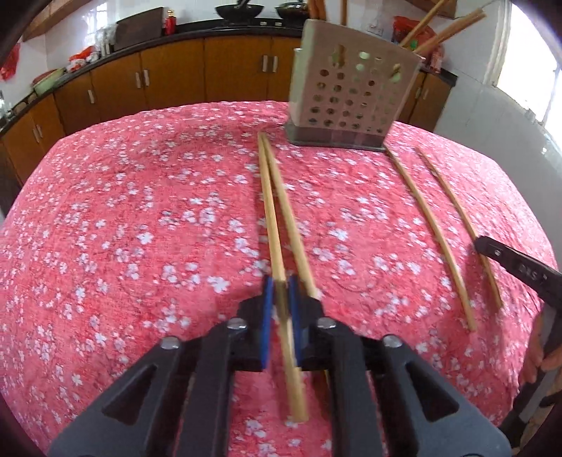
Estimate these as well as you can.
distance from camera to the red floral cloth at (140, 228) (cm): 14
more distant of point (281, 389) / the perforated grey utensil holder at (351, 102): perforated grey utensil holder at (351, 102)
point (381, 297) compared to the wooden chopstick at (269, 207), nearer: point (381, 297)
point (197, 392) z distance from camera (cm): 4
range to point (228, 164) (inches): 8
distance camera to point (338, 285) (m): 0.14
